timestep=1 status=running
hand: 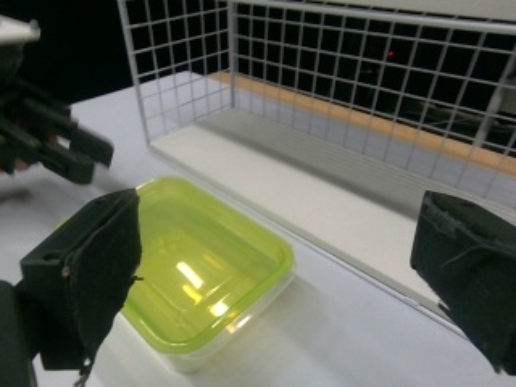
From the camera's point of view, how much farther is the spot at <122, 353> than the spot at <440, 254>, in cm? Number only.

14.1

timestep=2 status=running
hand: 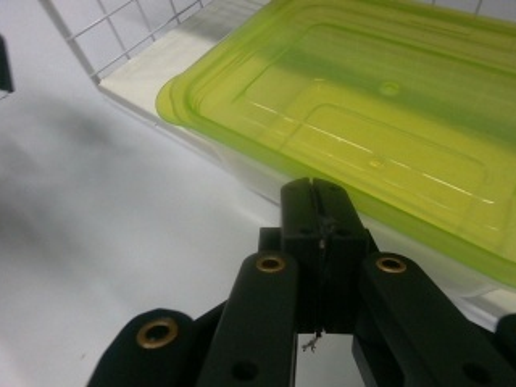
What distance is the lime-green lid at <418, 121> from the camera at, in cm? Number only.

14.5

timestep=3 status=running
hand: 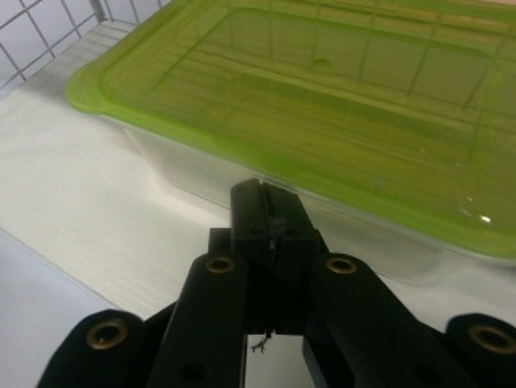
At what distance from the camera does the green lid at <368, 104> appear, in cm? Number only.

18.1

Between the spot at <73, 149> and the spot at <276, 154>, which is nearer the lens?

spot at <276, 154>

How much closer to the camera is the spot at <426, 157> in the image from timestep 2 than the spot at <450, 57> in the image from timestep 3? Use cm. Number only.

3.0

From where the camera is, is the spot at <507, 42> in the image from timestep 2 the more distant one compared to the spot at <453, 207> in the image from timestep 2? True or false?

True.

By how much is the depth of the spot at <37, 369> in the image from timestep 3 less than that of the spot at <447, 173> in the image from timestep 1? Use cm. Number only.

26.9

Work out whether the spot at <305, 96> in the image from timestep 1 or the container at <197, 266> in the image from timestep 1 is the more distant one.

spot at <305, 96> in the image from timestep 1

